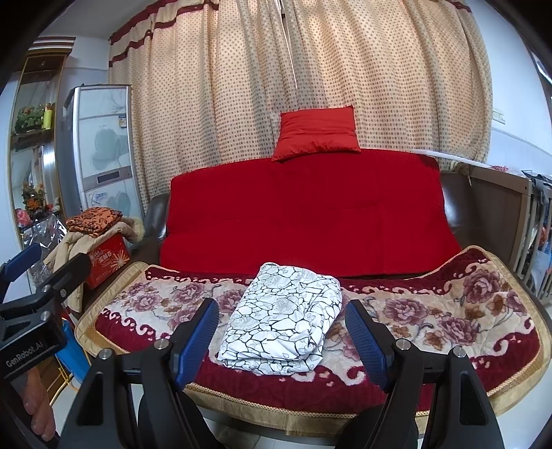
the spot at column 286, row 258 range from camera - 79.8 cm
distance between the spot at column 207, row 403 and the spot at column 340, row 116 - 126.2 cm
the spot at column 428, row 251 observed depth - 65.9 cm
